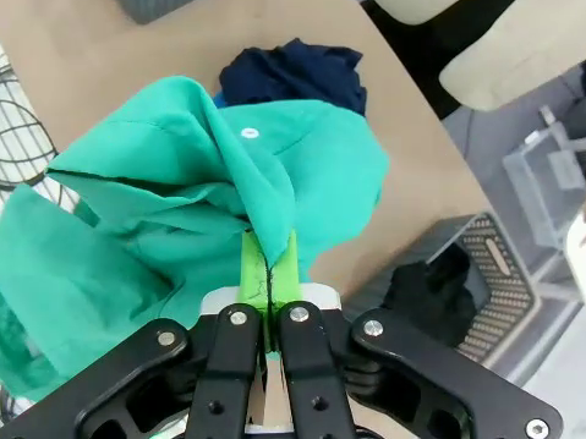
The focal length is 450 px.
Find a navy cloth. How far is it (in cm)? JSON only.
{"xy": [296, 70], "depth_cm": 64.6}
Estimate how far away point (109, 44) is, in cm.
68.5
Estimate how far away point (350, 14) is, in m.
0.804
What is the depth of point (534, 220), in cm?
189.0
